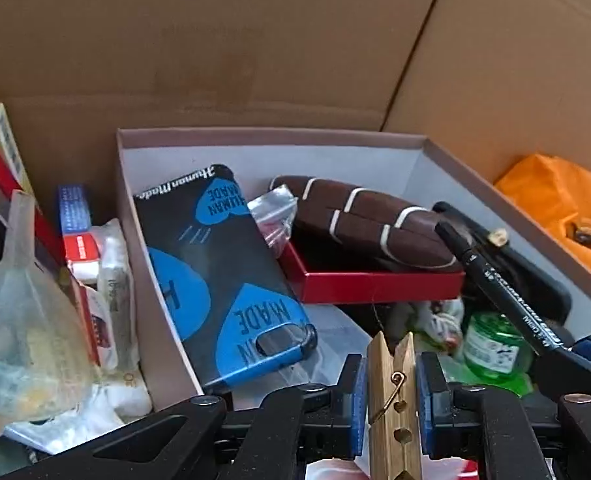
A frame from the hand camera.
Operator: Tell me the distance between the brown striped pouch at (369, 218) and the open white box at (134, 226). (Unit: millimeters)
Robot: Approx. 129mm.
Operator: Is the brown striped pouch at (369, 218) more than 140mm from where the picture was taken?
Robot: Yes.
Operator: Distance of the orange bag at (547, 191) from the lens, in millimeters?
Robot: Approx. 449mm.
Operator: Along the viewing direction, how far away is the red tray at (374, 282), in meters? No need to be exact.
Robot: Approx. 0.27m.
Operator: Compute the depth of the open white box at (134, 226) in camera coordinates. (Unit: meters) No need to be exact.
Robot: Approx. 0.22m.
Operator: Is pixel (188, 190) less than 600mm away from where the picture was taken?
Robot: Yes.
